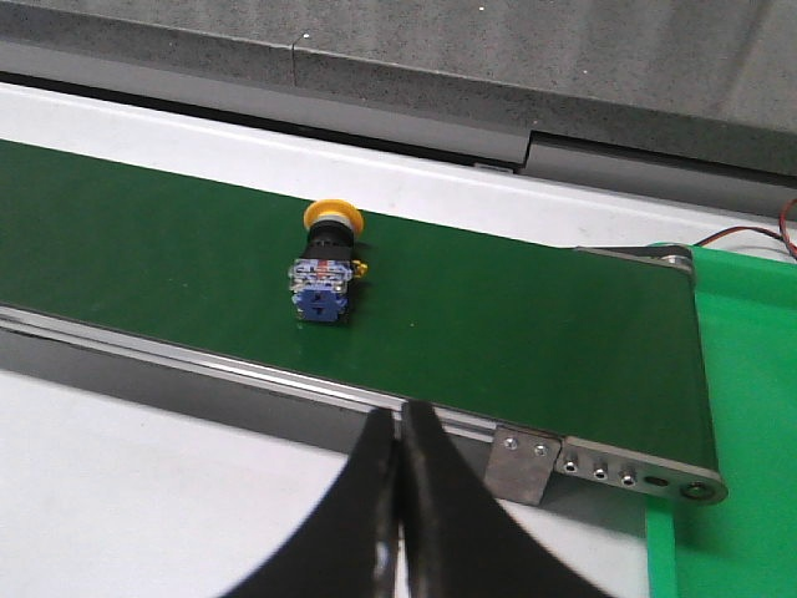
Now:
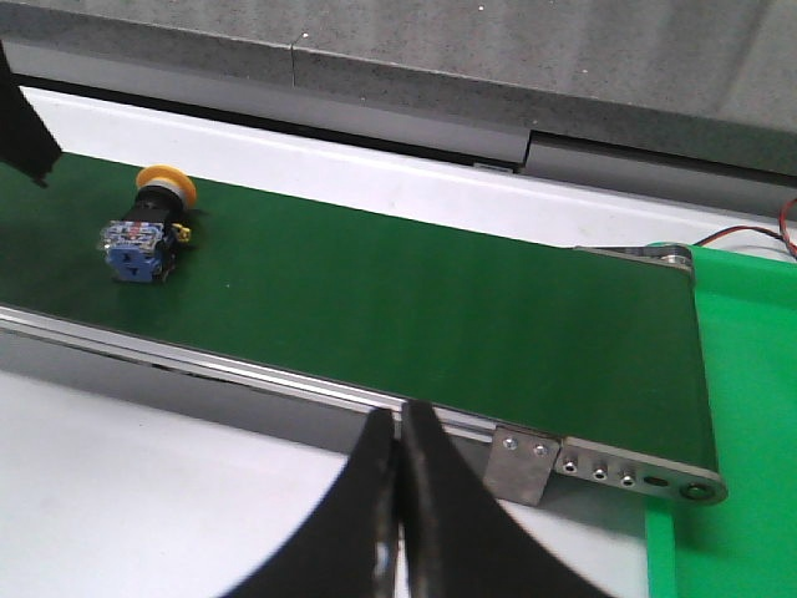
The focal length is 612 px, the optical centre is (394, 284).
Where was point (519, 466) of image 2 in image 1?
[520, 466]
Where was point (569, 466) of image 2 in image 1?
[570, 466]
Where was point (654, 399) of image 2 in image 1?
[655, 399]
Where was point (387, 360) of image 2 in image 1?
[389, 360]
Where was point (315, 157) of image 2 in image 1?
[316, 157]
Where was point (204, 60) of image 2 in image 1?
[205, 60]
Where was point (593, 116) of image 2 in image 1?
[593, 116]
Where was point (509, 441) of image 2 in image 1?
[510, 441]
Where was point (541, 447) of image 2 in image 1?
[541, 447]
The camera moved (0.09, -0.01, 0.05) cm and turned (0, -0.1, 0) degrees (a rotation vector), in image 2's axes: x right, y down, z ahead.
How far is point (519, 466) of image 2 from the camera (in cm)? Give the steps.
Match in image 1: (520, 466)
Lens distortion: small
With the camera's turn undone = (520, 466) rotated by (0, 0.1, 0) degrees = (521, 466)
Parallax in x = 521 − 519 = 2 px, too small to triangulate
Depth ≈ 32.9 cm
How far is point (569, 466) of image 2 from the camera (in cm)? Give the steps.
Match in image 1: (570, 466)
Lens distortion: small
With the camera's turn undone = (570, 466) rotated by (0, 0.1, 0) degrees = (571, 466)
Parallax in x = 571 − 569 = 2 px, too small to triangulate
Depth ≈ 31.4 cm
